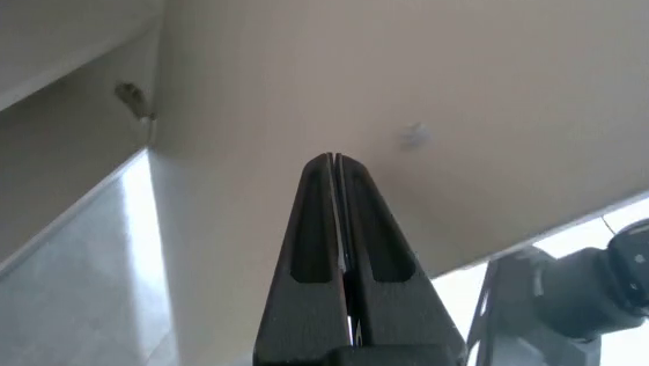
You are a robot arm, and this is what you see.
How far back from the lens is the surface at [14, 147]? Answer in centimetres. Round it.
56

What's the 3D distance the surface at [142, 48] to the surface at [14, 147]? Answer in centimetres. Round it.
29

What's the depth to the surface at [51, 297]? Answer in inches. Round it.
24

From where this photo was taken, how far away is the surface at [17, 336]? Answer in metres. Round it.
0.56

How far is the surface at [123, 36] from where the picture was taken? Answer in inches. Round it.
16

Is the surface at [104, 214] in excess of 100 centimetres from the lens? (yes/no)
no

